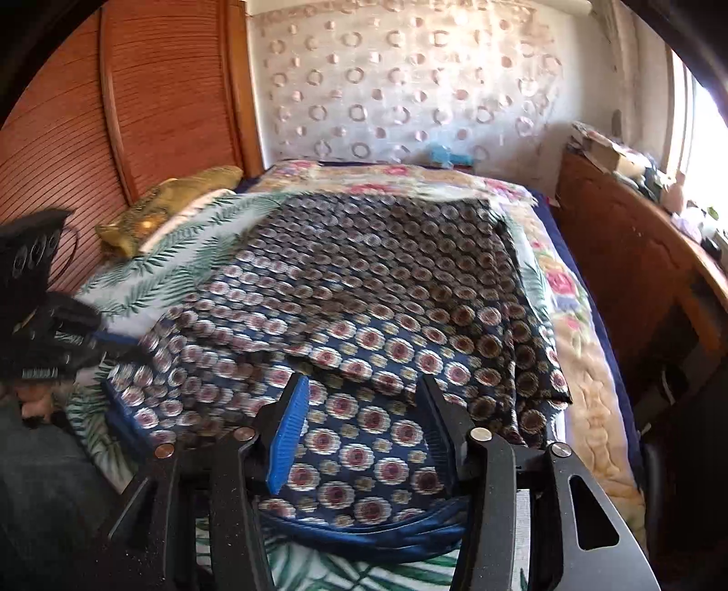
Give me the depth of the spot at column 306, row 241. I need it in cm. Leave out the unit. 28.8
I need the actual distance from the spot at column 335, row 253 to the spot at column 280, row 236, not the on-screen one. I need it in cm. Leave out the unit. 7.2
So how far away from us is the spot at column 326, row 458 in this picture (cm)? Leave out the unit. 13.9
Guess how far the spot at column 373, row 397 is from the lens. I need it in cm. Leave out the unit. 16.3
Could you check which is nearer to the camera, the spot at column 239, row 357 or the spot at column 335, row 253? spot at column 239, row 357
